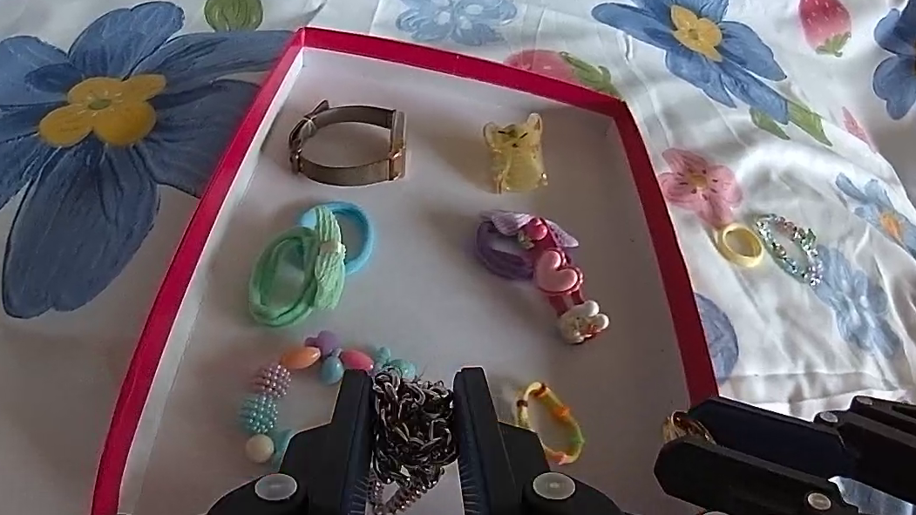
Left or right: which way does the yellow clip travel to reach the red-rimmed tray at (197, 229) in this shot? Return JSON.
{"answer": "left"}

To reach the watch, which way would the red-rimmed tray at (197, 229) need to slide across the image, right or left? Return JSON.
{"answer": "right"}

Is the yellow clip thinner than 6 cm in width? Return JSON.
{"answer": true}

